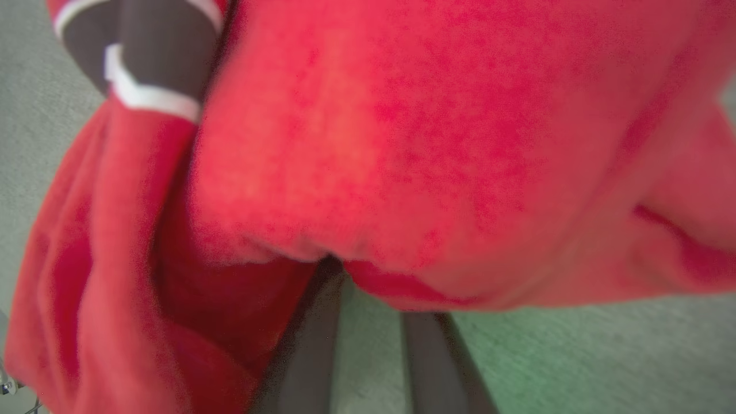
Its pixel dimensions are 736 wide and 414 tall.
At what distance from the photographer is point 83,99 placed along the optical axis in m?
0.11
